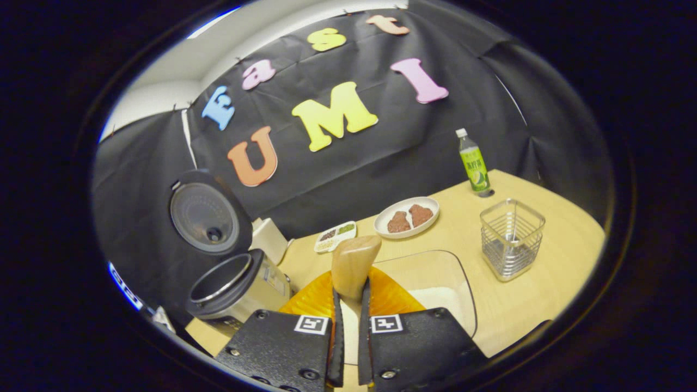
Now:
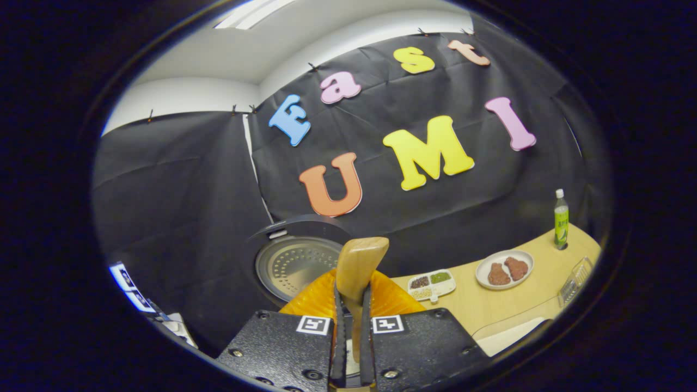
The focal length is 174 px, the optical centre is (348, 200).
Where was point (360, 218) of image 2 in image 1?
[278, 182]
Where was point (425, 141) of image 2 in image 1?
[328, 106]
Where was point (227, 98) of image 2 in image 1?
[170, 99]
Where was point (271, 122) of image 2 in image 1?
[203, 113]
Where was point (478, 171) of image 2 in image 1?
[383, 125]
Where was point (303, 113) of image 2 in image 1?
[228, 100]
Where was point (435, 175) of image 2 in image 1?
[340, 134]
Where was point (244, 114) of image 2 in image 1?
[183, 110]
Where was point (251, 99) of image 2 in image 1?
[191, 96]
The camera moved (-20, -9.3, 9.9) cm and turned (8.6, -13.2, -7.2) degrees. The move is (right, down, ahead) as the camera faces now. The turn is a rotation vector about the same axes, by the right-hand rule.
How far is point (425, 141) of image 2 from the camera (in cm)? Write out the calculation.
Match in image 1: (328, 106)
Lens distortion: too large to triangulate
Depth ≈ 66.1 cm
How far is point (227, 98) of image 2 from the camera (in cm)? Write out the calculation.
Match in image 1: (170, 99)
Lens distortion: too large to triangulate
Depth ≈ 114.2 cm
